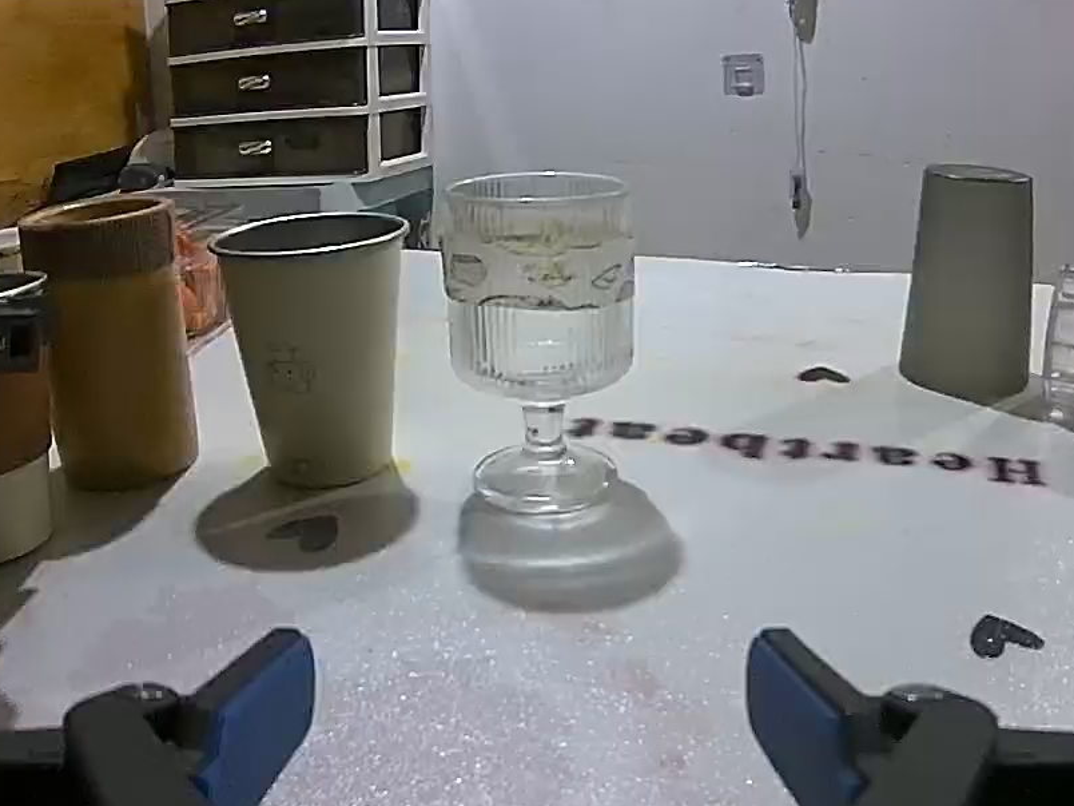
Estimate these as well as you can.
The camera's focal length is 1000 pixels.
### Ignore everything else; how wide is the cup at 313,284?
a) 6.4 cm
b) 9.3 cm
a) 6.4 cm

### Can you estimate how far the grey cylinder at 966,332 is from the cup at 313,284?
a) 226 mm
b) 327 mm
b) 327 mm

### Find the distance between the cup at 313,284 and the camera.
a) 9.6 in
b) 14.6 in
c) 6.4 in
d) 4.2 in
b) 14.6 in

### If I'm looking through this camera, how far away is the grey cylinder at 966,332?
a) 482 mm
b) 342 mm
a) 482 mm

